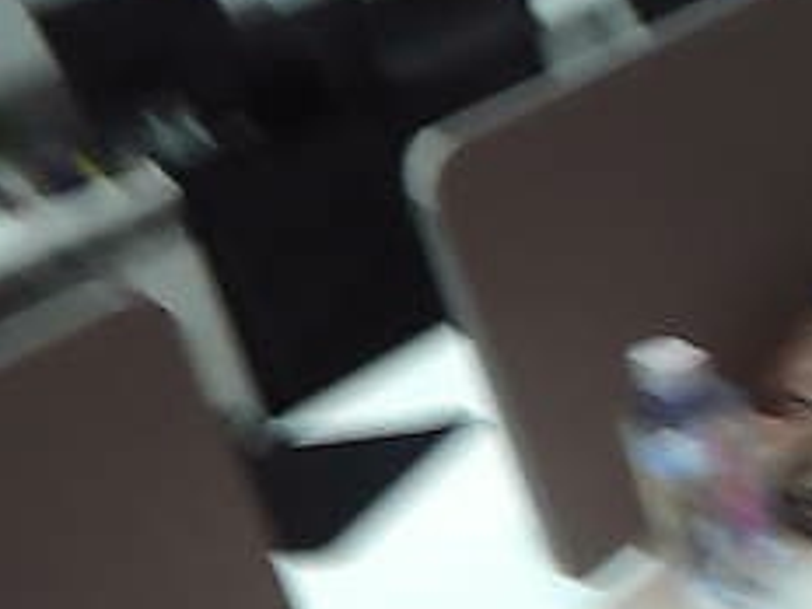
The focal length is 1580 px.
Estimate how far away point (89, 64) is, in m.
3.75
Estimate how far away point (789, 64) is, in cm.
118.0
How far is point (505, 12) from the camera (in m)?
2.96
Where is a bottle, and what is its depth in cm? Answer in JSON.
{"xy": [694, 460], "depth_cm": 82.2}
